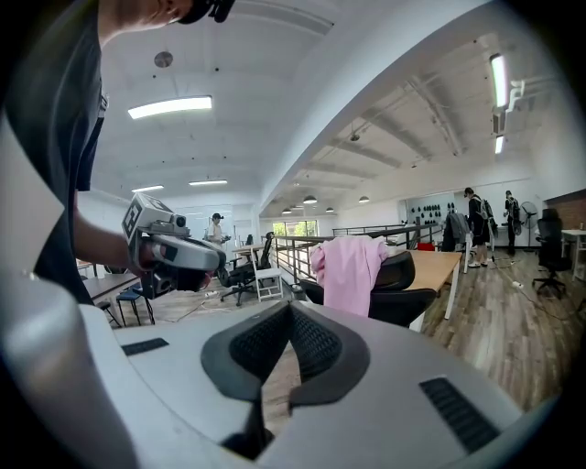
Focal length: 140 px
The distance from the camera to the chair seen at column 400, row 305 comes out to 0.34 m.
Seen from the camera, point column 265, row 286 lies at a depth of 2.81 m.
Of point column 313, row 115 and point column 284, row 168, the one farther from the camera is point column 284, row 168.
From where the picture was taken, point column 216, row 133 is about 2.96 m away.
